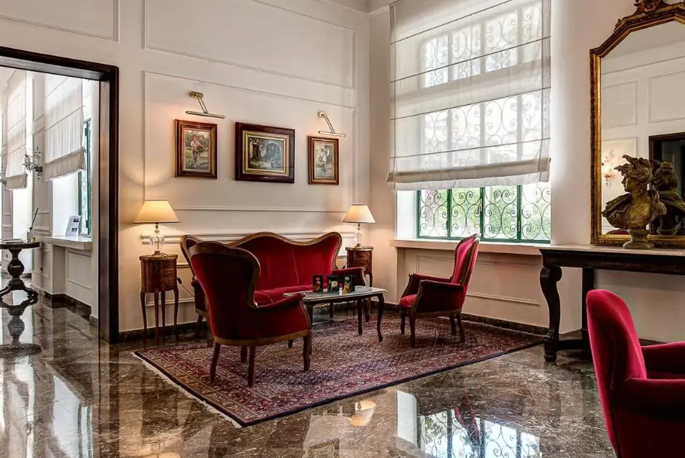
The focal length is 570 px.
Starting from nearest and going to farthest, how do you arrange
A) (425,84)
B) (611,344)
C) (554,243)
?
(611,344) < (554,243) < (425,84)

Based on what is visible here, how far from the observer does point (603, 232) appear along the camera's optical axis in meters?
4.79

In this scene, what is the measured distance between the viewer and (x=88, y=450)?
10.0 ft

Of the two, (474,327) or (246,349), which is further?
(474,327)

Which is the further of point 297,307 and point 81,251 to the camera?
point 81,251

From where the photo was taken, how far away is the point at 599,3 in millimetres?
4843

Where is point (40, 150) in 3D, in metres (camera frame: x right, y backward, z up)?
(-4.42, -8.78, 1.18)

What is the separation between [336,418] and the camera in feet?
11.3

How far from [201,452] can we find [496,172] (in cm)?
400

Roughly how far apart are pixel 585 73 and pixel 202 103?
388cm

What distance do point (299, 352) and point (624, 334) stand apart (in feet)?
10.7

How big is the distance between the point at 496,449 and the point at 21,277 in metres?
9.73

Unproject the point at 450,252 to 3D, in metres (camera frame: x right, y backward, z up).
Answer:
(1.23, -6.42, -0.26)

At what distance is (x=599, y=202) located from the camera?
4819 millimetres

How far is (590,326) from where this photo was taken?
2327mm

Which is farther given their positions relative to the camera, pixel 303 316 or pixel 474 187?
pixel 474 187

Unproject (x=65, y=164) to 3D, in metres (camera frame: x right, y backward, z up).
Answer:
(-3.37, -7.28, 0.80)

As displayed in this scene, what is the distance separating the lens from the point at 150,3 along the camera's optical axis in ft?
19.0

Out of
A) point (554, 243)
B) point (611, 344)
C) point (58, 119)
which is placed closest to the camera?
point (611, 344)

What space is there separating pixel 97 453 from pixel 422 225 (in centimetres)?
468

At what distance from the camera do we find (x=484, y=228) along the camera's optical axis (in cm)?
621

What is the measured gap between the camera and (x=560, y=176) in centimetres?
523

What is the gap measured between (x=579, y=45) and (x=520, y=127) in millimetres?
949
